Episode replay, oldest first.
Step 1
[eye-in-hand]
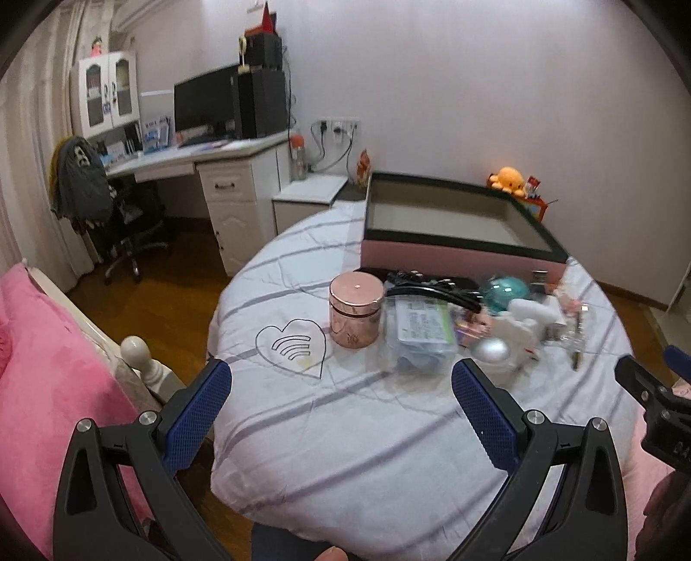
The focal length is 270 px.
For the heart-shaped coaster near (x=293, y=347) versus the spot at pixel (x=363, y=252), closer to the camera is the heart-shaped coaster near (x=293, y=347).
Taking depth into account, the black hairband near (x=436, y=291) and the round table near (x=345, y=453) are 157 mm apart.
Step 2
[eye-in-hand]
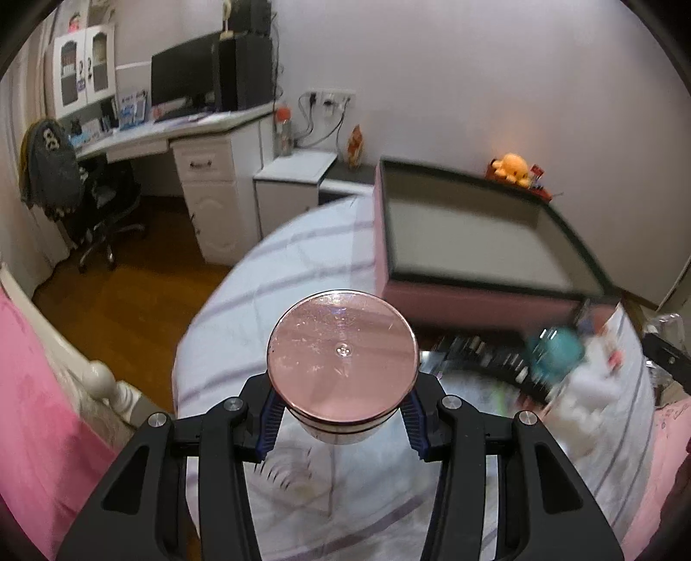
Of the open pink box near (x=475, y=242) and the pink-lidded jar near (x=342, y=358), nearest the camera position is the pink-lidded jar.
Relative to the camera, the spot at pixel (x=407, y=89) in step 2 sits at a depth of 1000 mm.
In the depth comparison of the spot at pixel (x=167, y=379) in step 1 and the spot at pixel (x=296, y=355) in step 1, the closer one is the spot at pixel (x=296, y=355) in step 1.
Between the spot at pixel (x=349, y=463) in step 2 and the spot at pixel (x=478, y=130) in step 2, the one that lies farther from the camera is the spot at pixel (x=478, y=130) in step 2.
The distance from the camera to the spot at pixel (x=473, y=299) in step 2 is 181 mm.
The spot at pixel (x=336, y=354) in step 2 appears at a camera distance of 82 mm.
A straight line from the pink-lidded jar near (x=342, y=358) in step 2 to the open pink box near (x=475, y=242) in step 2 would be 290 mm long.
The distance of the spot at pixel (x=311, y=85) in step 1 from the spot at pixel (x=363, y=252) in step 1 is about 1392 mm.
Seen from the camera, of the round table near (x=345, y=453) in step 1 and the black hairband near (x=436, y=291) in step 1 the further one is the black hairband.
